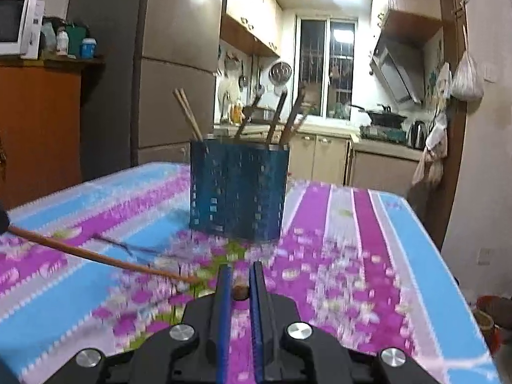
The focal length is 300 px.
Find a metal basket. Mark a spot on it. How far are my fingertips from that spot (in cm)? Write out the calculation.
Where the fingertips would meet: at (243, 284), depth ~ 12.9 cm
Metal basket: at (238, 179), depth ~ 40.9 cm
Forward = object depth - fingertip depth = 40.9 - 12.9 = 28.0 cm
Right of the fingertips ~ -0.5 cm
Down from the fingertips ~ -6.7 cm
Total distance = sqrt(forward**2 + right**2 + down**2) = sqrt(28.0**2 + (-0.5)**2 + (-6.7)**2) = 28.8 cm
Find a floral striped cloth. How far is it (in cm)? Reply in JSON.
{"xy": [363, 272], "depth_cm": 36.0}
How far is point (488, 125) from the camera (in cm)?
111.6
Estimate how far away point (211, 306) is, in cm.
9.6
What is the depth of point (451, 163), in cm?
127.2
